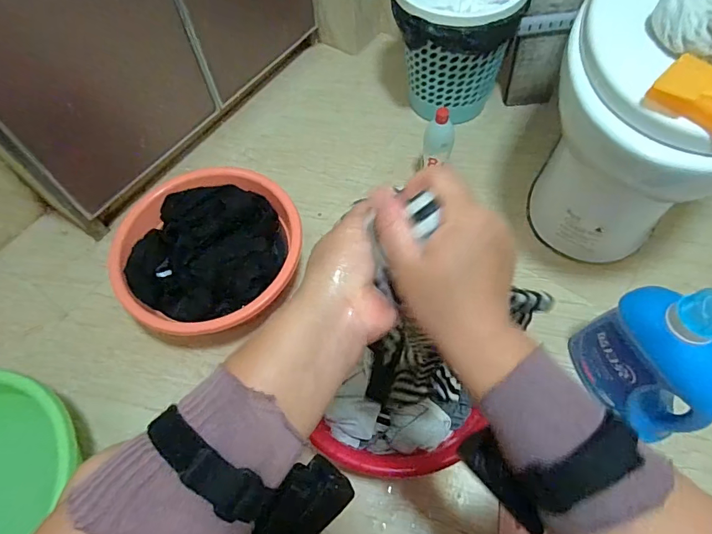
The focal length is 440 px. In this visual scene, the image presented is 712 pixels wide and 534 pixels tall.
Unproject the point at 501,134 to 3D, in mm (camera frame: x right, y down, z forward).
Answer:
(342, -310, 1029)

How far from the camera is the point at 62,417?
679 mm

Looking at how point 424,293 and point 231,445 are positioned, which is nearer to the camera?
point 231,445

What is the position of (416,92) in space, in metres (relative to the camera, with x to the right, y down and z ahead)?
(0.137, -0.397, 1.000)

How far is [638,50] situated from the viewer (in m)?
0.546

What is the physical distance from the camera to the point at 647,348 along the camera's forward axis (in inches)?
23.99

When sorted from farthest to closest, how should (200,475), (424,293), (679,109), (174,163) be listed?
(174,163), (679,109), (424,293), (200,475)

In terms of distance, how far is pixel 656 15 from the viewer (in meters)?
0.533

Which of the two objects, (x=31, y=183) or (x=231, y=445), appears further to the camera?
(x=31, y=183)

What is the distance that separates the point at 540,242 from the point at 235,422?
32.14 inches

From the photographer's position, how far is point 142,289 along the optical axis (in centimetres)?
78.0

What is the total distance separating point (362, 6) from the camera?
43.27 inches

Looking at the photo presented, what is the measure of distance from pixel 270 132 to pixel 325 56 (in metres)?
0.292

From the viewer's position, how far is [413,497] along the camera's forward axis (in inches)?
27.29

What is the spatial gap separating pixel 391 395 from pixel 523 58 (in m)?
0.837

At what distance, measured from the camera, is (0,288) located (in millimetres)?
916

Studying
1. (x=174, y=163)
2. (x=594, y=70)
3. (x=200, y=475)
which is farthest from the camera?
(x=174, y=163)

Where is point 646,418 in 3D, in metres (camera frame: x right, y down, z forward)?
(0.433, 0.226, 0.649)

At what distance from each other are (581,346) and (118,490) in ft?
2.320

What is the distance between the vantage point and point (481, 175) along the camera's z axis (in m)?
1.008

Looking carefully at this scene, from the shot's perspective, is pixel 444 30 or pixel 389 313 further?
pixel 444 30

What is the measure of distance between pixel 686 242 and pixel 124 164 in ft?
3.800

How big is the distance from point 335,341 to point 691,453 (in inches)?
28.78
